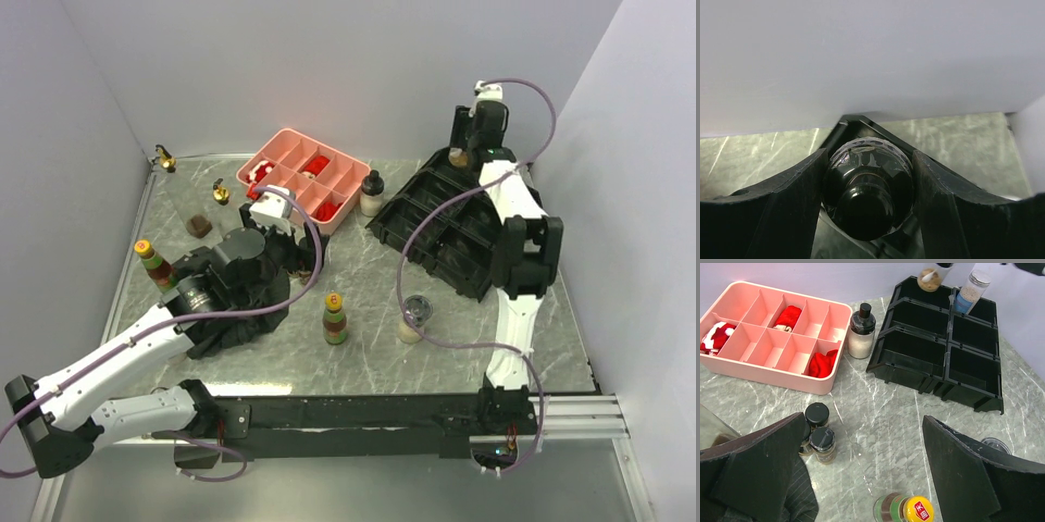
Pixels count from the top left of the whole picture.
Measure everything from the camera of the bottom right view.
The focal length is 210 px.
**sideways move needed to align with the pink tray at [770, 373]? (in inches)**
8.0 inches to the left

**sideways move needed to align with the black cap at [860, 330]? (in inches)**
0.9 inches to the left

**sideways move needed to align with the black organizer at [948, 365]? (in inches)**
6.9 inches to the right

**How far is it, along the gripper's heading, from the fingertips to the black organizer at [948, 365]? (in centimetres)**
27.6 centimetres

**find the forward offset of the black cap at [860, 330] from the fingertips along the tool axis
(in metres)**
0.333 metres

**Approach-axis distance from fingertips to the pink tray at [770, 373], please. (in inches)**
8.7 inches

